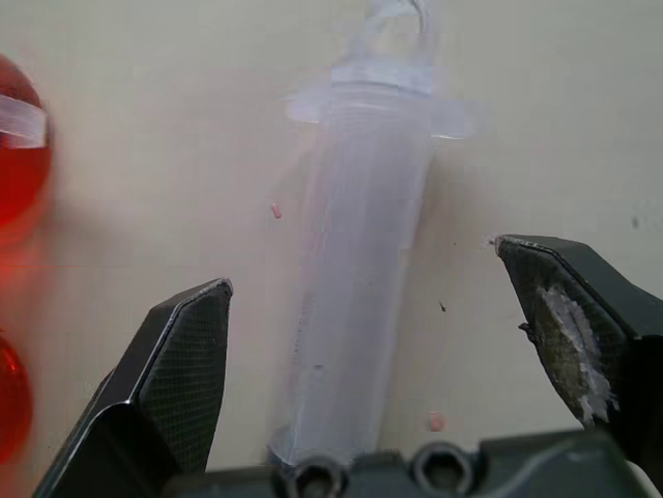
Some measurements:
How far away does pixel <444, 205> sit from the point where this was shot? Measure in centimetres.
~12.3 centimetres
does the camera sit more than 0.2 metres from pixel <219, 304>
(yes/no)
No
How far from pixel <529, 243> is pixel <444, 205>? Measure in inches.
~1.5 inches
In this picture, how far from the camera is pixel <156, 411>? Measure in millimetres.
~64 millimetres
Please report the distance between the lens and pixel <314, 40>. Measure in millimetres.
~138 millimetres
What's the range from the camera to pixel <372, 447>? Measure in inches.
~4.8 inches
